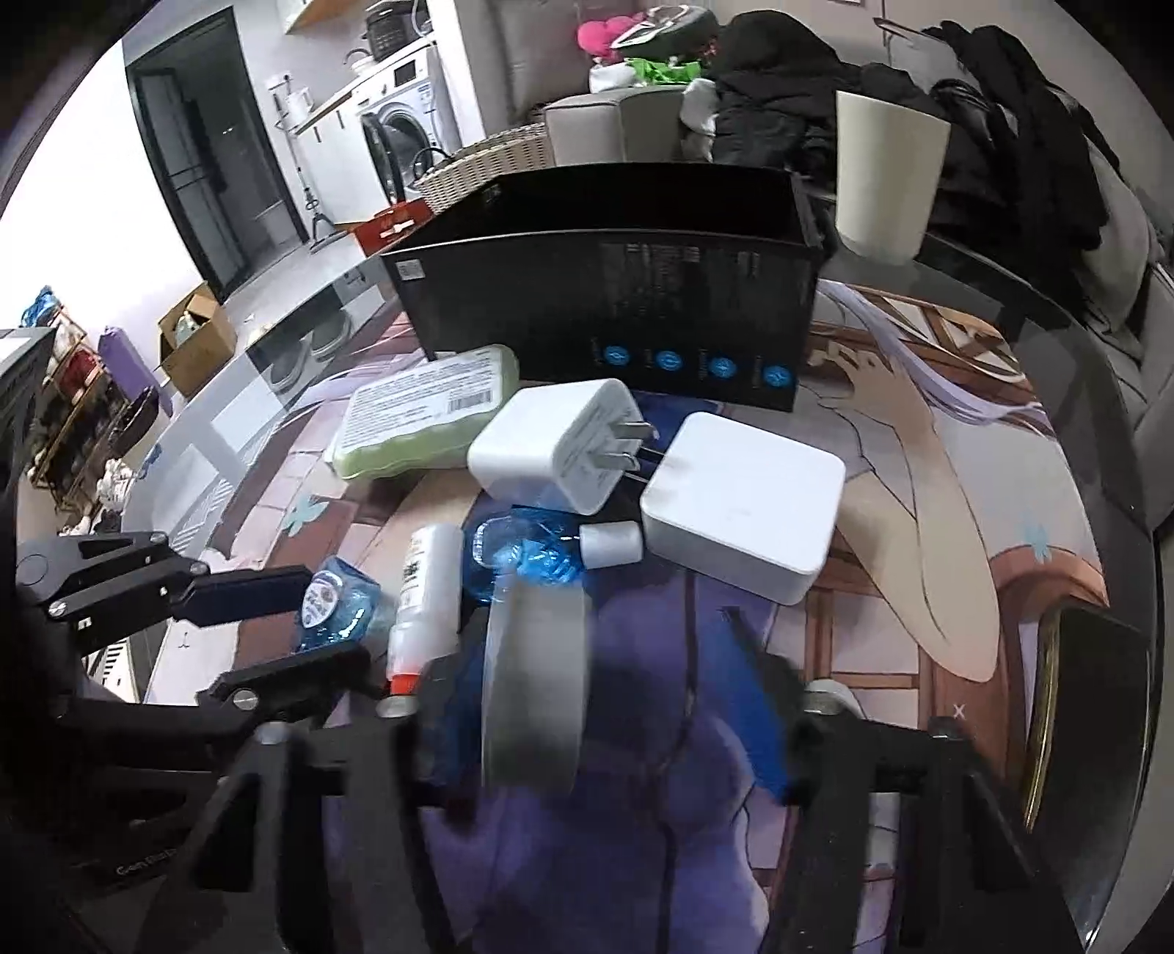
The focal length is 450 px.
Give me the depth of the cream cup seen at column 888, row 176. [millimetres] 199 millimetres
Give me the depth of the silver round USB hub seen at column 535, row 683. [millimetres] 89 millimetres
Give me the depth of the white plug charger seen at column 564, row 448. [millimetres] 125 millimetres
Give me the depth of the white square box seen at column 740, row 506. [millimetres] 126 millimetres
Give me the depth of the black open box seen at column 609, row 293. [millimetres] 153 millimetres
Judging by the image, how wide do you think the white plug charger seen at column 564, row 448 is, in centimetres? 5.3 centimetres
